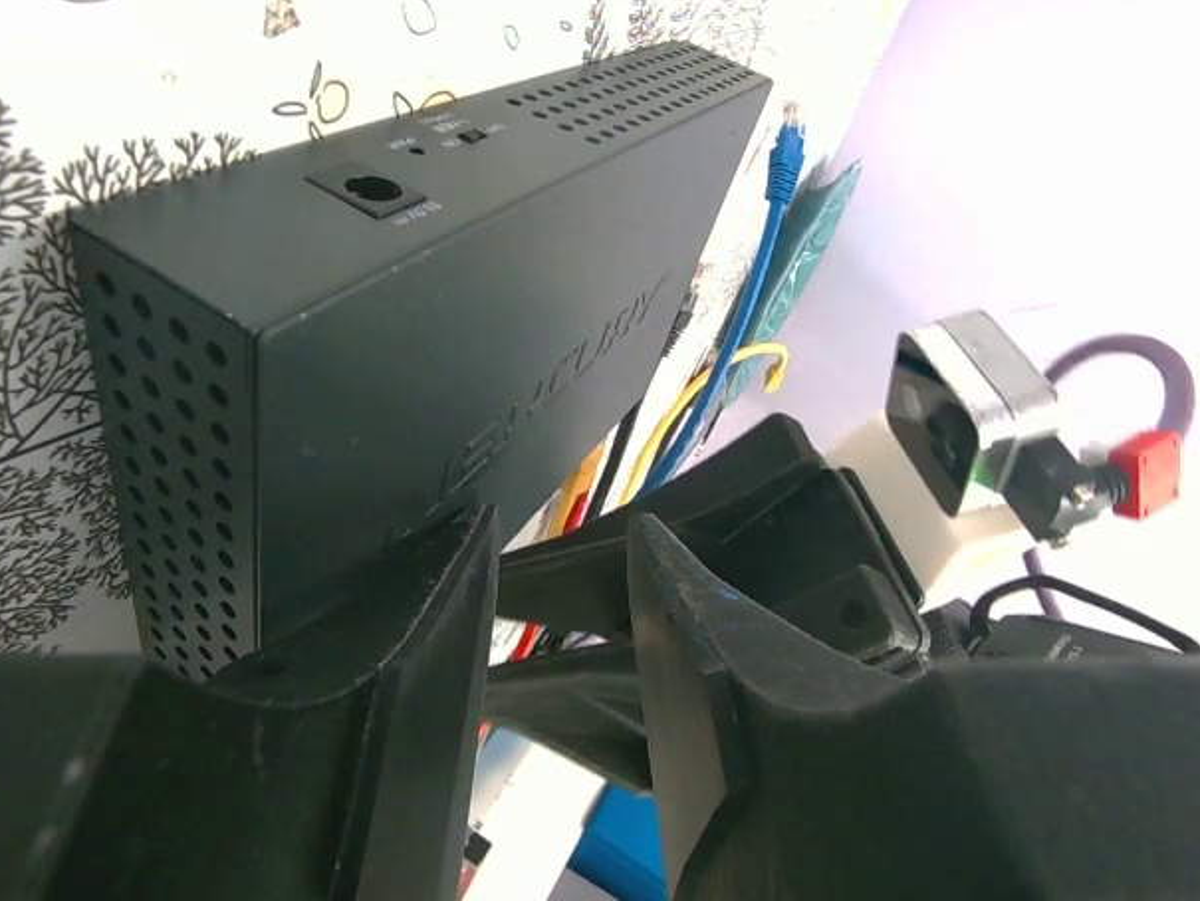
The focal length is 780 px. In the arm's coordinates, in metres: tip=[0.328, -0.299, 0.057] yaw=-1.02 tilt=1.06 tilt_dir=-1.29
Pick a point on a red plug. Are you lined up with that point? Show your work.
Red plug: pixel (1147, 459)
Going straight down, the gripper lands at: (492, 489)
Error right in the image: about 0.092 m
Error up in the image: about -0.024 m, after correcting for the viewing angle (in raw pixels, the point is above the landing spot)
Image right, in the arm's axes = (cos(yaw), sin(yaw)) = (cos(-1.02), sin(-1.02)) = (0.523, -0.852)
Image up, in the arm's axes = (-sin(yaw), cos(yaw)) = (0.852, 0.523)
Move = error right * image right + error up * image up = 0.092 * (0.523, -0.852) + (-0.024) * (0.852, 0.523) = (0.028, -0.091) m
Target = tip + move = (0.328, -0.299) + (0.028, -0.091) = (0.356, -0.390) m
Distance to move = sqrt(0.028^2 + (-0.091)^2) = 0.095 m
Lined up (within 0.02 m)? 0.095 >= 0.02, so no
